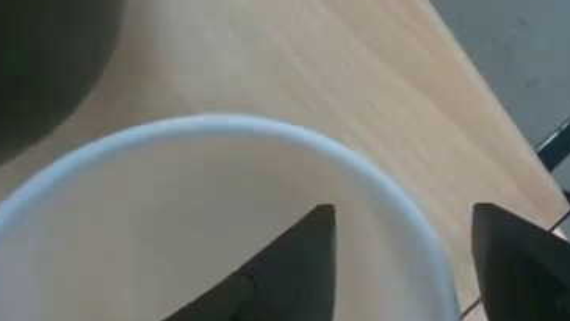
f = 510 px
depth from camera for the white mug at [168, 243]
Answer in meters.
That's 0.171 meters.
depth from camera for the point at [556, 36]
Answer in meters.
That's 1.105 meters.
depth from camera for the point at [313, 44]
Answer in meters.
That's 0.175 meters.
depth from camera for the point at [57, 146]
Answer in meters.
That's 0.167 meters.
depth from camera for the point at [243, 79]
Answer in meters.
That's 0.173 meters.
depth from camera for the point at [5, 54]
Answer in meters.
That's 0.088 meters.
